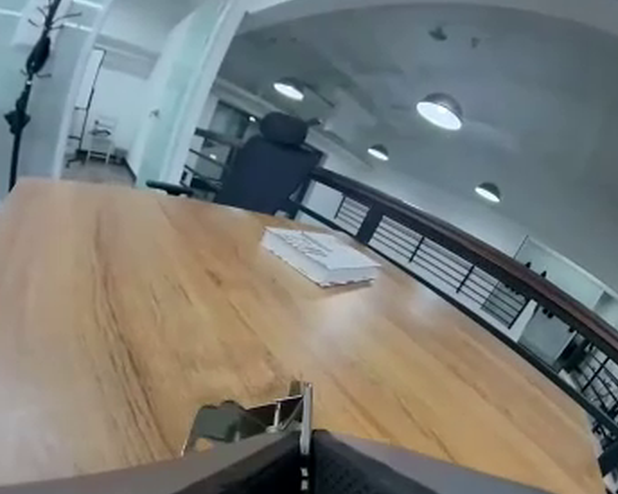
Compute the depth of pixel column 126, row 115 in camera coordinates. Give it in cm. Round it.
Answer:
about 516 cm
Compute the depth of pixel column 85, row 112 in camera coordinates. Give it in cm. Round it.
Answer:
about 457 cm
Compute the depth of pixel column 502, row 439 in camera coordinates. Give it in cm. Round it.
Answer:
about 25 cm
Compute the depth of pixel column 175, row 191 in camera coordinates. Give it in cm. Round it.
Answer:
about 143 cm
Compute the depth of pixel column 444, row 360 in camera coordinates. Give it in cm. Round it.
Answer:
about 40 cm
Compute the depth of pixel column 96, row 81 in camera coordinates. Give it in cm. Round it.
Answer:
about 449 cm
